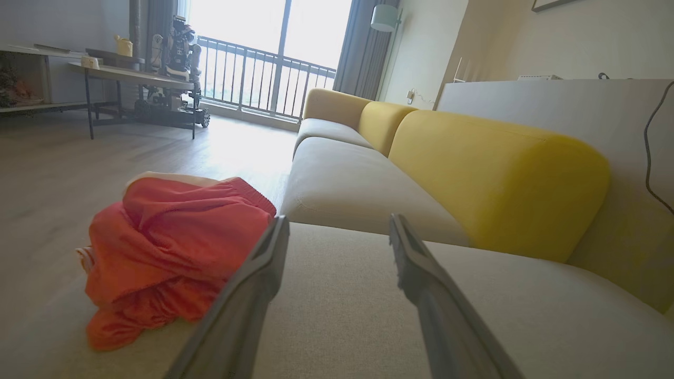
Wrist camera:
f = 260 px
Q: How much further away from here is the yellow backrest at pixel 490,179 than the garment at pixel 168,253?
A: The yellow backrest at pixel 490,179 is farther from the camera than the garment at pixel 168,253 by 22.6 inches.
Q: Let me know the depth of the point at 439,286.
A: Relative to the camera, the point at 439,286 sits at a depth of 2.8 inches.
Q: Checking: how far is the point at 66,193 from the garment at pixel 168,253?
A: The vector from the point at 66,193 to the garment at pixel 168,253 has a length of 54.2 inches.
Q: What is the depth value of the point at 200,13?
A: The point at 200,13 is at a depth of 135.1 inches.
Q: The point at 126,155 closer than 40 inches to the lens? True or false?
A: False
